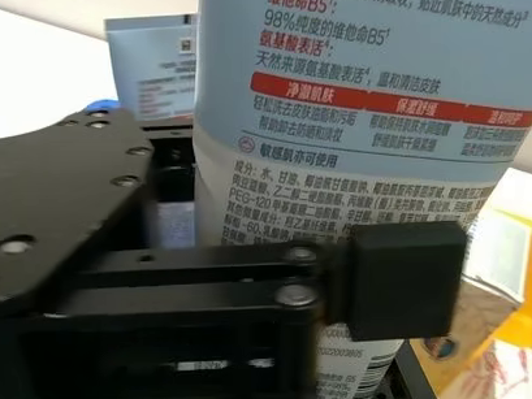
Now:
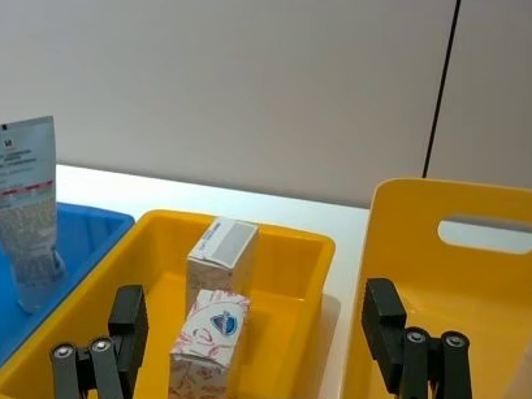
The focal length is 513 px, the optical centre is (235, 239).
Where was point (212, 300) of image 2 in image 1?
[528, 369]
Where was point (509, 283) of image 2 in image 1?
out of view
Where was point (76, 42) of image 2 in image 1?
out of view
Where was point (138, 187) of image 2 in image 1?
hidden
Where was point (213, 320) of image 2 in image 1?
out of view
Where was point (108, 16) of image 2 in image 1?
out of view
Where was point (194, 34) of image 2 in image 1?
out of view
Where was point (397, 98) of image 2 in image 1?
out of view
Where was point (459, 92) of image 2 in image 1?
out of view
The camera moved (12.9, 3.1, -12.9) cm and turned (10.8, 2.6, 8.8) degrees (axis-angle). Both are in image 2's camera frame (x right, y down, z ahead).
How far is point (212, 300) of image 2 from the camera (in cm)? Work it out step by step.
Match in image 1: (528, 369)
Lens distortion: small
Without the rotation = (528, 369) rotated by (-10.8, -2.6, -8.8) degrees = (538, 425)
Shift in x = 538 - 212 = 326 px
Pixels from centre = 538 - 235 = 303 px
Depth = (focal length × move right - pixels from centre × move ahead) / shift = (513 × 12.9 - 303 × (-12.9)) / 326 = (6617.7 - (-3908.7)) / 326 = 10526.4 / 326 = 32.3 cm
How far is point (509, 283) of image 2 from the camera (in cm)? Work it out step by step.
Match in image 1: out of view, so can't triangulate
Depth ≈ 44.7 cm
